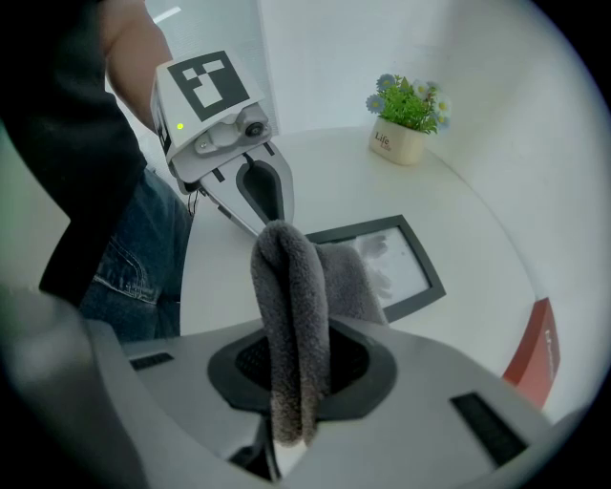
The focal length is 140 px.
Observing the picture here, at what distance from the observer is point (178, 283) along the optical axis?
19.4cm

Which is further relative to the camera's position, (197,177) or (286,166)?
(286,166)

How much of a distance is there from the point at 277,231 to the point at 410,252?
0.539 feet

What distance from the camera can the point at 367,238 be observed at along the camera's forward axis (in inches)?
6.63

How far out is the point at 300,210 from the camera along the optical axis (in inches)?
8.00

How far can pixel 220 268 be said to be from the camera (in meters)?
0.164

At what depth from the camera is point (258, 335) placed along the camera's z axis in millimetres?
66

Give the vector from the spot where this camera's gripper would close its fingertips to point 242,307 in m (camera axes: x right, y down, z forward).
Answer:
(-0.064, 0.018, 0.036)

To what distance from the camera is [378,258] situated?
0.510 feet

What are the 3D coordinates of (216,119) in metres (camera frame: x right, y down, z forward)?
(-0.068, -0.092, 0.078)

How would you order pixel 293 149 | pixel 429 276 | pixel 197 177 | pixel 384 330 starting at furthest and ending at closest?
pixel 293 149 > pixel 429 276 > pixel 197 177 > pixel 384 330

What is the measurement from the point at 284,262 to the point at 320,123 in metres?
1.397

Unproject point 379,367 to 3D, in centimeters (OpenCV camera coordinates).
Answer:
(2.7, 4.7, 4.1)

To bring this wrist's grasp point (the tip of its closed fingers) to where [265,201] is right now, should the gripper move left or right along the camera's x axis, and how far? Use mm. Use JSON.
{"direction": "left", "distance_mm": 43}

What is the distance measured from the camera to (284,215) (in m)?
0.161

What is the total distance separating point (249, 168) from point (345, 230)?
129 millimetres

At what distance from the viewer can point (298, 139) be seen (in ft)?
1.080

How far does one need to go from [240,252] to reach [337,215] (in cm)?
13.9

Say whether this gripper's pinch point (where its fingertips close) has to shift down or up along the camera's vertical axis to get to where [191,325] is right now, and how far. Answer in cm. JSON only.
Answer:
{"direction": "down", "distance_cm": 4.6}

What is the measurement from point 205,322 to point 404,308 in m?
0.218

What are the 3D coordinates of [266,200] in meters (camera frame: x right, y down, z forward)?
(-0.049, -0.051, 0.166)

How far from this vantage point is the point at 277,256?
74 millimetres

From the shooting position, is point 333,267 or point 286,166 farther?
point 286,166

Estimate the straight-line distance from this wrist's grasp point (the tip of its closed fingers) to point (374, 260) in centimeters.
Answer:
10.2

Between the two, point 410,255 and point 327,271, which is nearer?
point 327,271

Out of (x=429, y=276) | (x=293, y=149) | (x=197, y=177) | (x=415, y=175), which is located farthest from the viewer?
(x=293, y=149)
